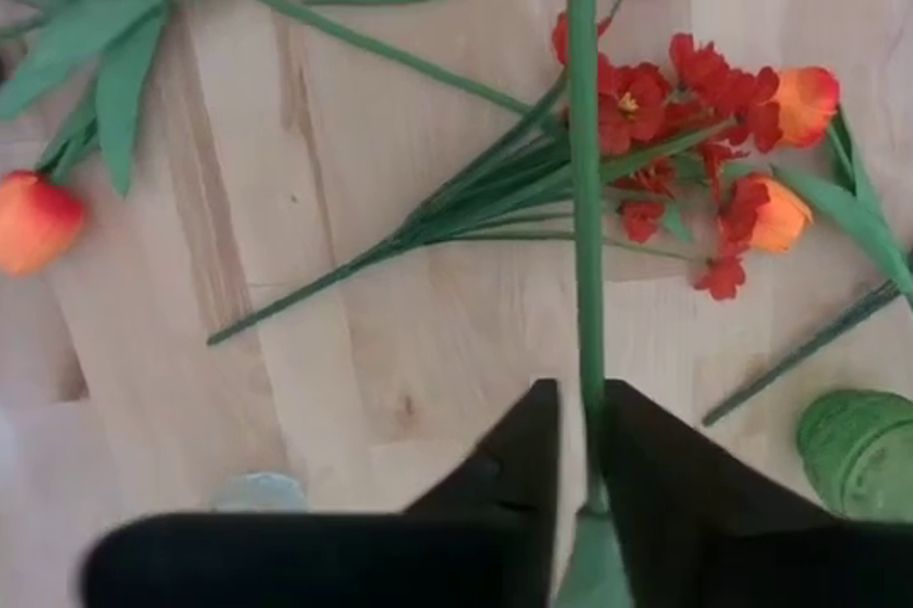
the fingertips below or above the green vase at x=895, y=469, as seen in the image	above
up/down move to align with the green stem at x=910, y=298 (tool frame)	down: 46 mm
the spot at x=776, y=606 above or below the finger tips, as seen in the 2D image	below
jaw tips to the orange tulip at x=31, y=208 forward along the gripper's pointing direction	142 mm
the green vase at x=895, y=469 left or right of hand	right
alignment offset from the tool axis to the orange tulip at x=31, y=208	left: 231 mm, up: 11 mm
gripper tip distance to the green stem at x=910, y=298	271 mm
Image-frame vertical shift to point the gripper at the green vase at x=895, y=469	down
